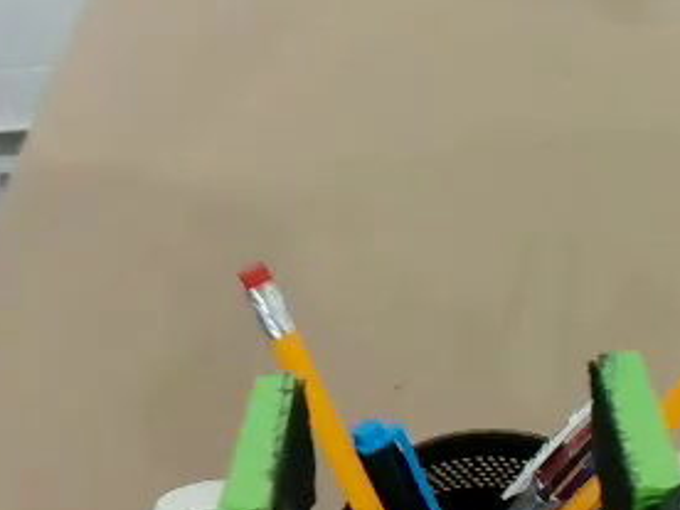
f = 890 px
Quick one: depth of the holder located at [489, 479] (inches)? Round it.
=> Approximately 10 inches
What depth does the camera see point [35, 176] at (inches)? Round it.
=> Approximately 19 inches
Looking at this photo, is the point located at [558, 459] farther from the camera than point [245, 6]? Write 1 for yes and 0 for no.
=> 0
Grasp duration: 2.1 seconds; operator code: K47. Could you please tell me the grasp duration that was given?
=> 2.1 seconds
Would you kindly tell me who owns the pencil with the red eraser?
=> The photo can't tell me that.
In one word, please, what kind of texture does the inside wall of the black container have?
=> Mesh
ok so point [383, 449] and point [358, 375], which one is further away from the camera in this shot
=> Point [358, 375]
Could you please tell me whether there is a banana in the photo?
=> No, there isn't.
